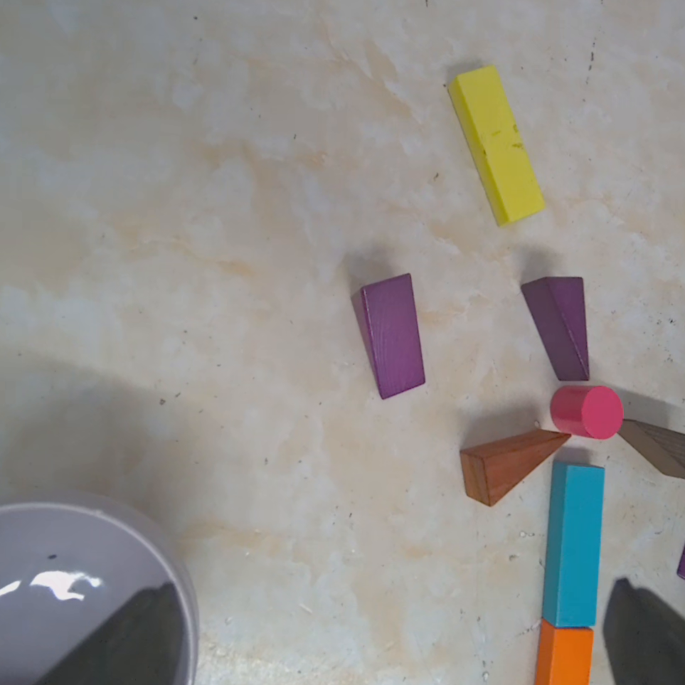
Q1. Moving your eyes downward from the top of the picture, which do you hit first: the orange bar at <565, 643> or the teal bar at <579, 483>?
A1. the teal bar

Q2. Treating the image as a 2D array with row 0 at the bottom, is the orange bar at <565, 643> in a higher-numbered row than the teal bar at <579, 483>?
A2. no

